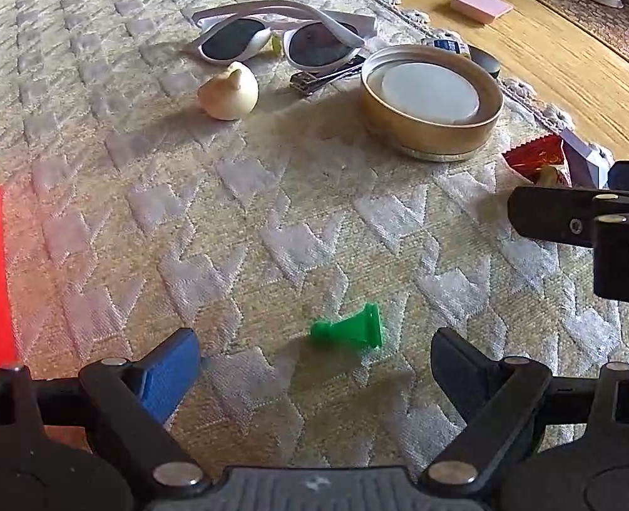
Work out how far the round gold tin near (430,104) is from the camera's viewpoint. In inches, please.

8.6

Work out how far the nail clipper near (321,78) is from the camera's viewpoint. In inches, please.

9.6

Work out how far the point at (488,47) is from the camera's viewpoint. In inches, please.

11.7

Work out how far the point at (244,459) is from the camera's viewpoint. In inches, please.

5.5

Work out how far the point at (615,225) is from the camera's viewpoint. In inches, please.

4.3

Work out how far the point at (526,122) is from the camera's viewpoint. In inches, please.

9.8

